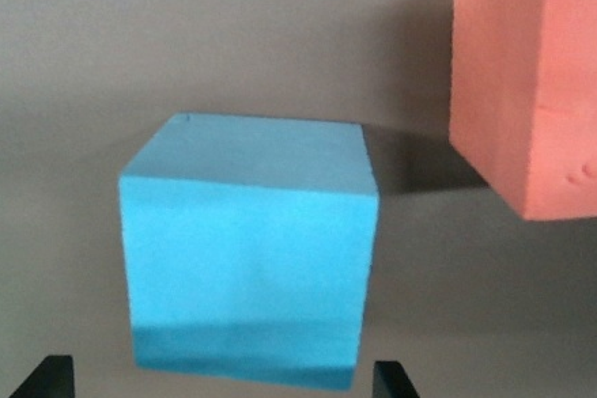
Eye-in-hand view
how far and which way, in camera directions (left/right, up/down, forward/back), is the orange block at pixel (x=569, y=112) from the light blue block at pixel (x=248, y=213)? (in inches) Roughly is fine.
Right 3 inches, then up 1 inch, then back 0 inches
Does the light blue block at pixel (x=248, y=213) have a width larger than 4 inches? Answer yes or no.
No
